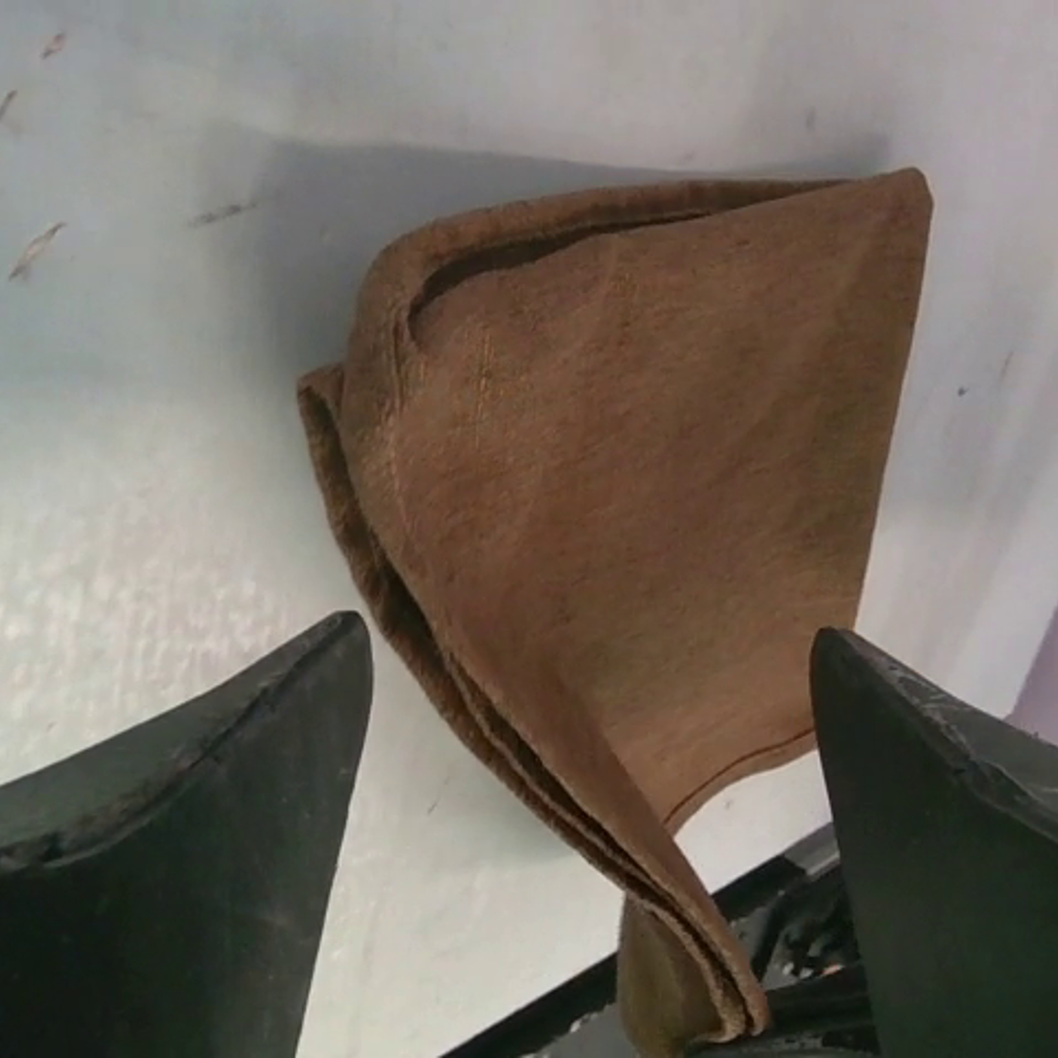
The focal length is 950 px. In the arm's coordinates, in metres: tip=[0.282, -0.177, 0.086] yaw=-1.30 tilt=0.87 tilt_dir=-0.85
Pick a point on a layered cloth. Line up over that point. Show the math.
Layered cloth: at (627, 463)
Where the gripper would land: (382, 528)
Offset right in the picture ≈ 0.091 m
Offset up in the picture ≈ -0.025 m (measured in the arm's xy plane; from this camera angle, the point appears above the landing spot)
Picture right, in the arm's axes = (cos(yaw), sin(yaw)) = (cos(-1.30), sin(-1.30)) = (0.267, -0.964)
Picture up, in the arm's axes = (-sin(yaw), cos(yaw)) = (0.964, 0.267)
Move = offset right × picture right + offset up × picture up = 0.091 × (0.267, -0.964) + (-0.025) × (0.964, 0.267) = (0.000, -0.094) m
Goal = tip + move = (0.282, -0.177) + (0.000, -0.094) = (0.282, -0.271) m
Length of the move = √(0.000² + (-0.094)²) = 0.094 m
Already lined up (within 0.02 m)? 0.094 ≥ 0.02, so no
